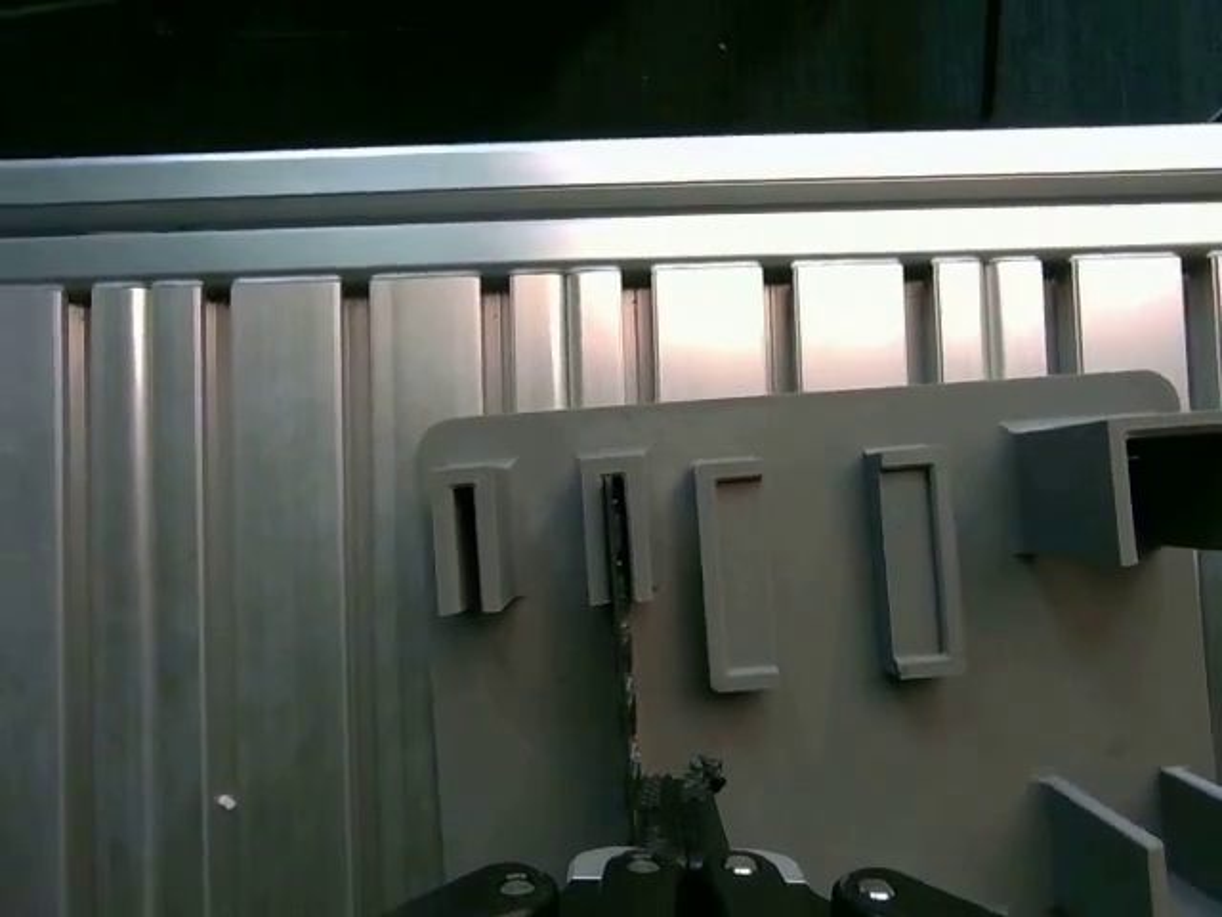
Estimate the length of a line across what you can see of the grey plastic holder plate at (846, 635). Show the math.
True size ≈ 20.8 cm
Opposite edges: (434, 686), (1200, 634)
Size in pixels = √((1200 − 434)² + (686 − 634)²) = 768 px
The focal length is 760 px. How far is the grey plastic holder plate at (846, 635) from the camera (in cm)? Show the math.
Distance = focal length × true size / size in pixels = 760 × 20.8 / 768 = 20.6 cm
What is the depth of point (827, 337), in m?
0.21
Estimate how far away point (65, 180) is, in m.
0.21
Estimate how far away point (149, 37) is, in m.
1.03
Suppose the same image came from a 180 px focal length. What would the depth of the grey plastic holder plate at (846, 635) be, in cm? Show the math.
Distance = focal length × true size / size in pixels = 180 × 20.8 / 768 = 4.9 cm
